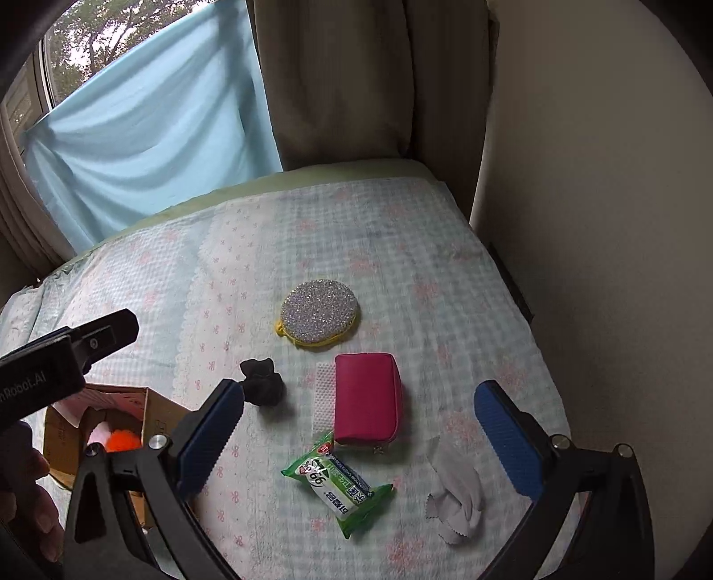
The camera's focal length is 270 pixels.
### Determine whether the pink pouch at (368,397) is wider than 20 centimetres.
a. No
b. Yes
a. No

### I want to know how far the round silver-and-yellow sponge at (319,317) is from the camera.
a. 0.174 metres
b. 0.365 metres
b. 0.365 metres

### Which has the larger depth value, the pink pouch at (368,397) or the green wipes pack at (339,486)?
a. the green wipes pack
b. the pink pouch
b. the pink pouch

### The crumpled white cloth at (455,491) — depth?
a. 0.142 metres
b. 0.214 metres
b. 0.214 metres

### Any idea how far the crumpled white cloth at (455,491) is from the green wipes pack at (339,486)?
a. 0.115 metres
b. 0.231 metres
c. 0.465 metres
a. 0.115 metres

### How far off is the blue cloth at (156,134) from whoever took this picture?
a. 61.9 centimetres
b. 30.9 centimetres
a. 61.9 centimetres

